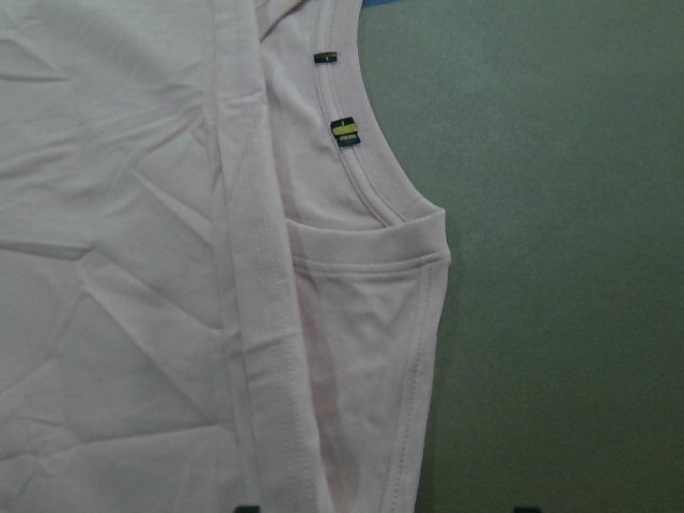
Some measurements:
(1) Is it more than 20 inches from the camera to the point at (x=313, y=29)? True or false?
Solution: False
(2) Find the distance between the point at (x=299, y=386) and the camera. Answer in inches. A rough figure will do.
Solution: 8 inches
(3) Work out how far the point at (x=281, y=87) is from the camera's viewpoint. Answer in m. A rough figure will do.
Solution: 0.26 metres
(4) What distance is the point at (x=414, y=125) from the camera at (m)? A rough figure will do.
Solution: 0.24 metres
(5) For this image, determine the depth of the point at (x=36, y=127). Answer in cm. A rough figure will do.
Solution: 27 centimetres
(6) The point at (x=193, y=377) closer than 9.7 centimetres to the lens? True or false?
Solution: False
